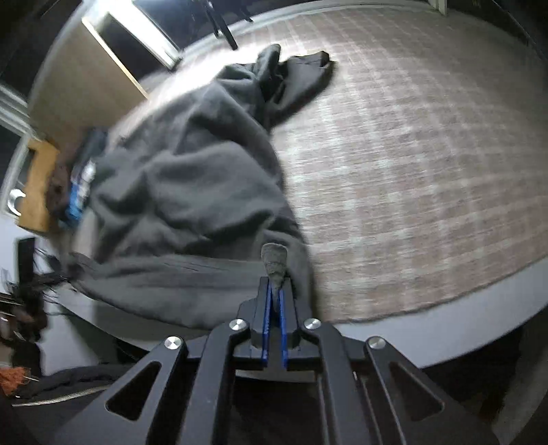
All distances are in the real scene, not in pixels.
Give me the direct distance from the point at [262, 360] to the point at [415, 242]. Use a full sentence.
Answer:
The point at [262, 360] and the point at [415, 242] sit about 16.2 cm from each other.
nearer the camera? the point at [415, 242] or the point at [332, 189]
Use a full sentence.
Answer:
Comparing the point at [415, 242] and the point at [332, 189], the smaller distance from the camera belongs to the point at [415, 242].
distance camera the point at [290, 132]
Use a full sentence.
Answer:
The point at [290, 132] appears at a camera distance of 23.4 cm.
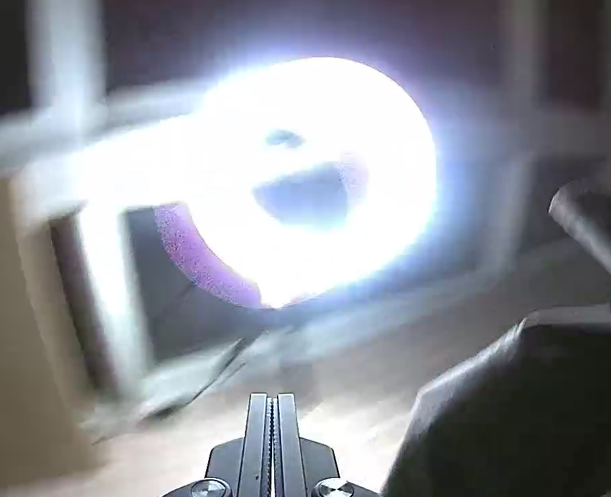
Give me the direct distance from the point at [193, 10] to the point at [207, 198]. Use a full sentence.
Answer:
The point at [193, 10] and the point at [207, 198] sit about 26.5 cm from each other.
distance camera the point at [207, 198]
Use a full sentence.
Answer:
The point at [207, 198] appears at a camera distance of 46.8 cm.
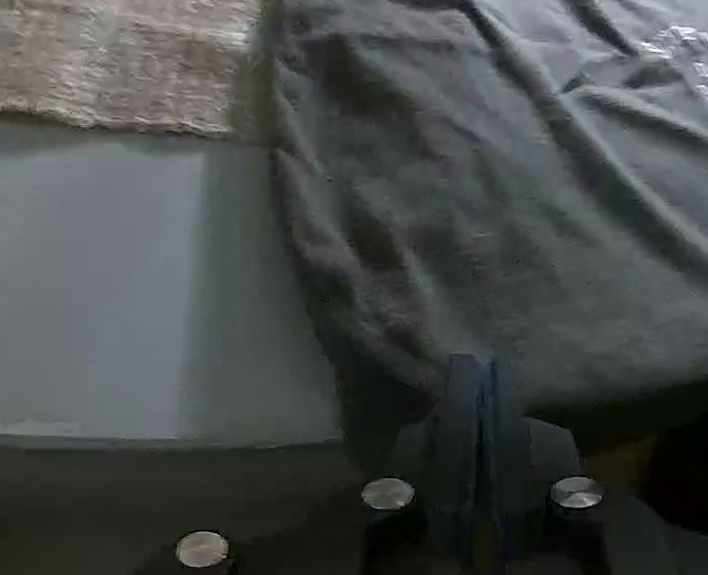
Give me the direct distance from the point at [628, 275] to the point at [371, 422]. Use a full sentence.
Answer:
The point at [628, 275] and the point at [371, 422] sit about 11.1 cm from each other.
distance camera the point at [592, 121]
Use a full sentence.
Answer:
The point at [592, 121] appears at a camera distance of 22.3 cm.
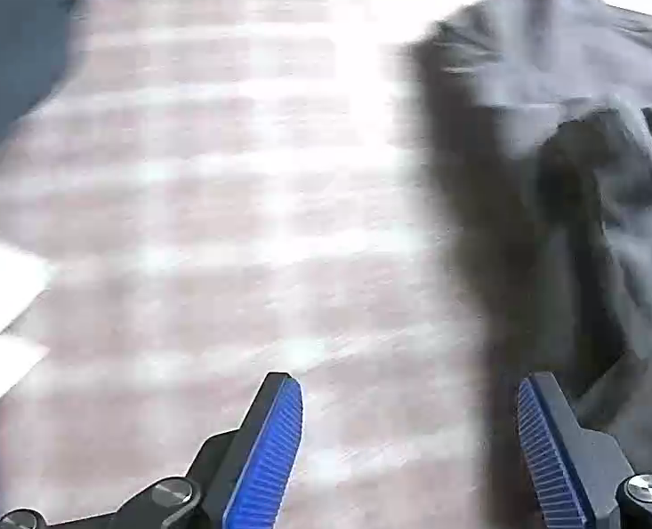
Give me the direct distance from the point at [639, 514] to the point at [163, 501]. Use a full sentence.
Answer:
The point at [639, 514] and the point at [163, 501] sit about 7.0 cm from each other.
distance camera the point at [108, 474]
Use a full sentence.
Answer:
The point at [108, 474] appears at a camera distance of 16.2 cm.
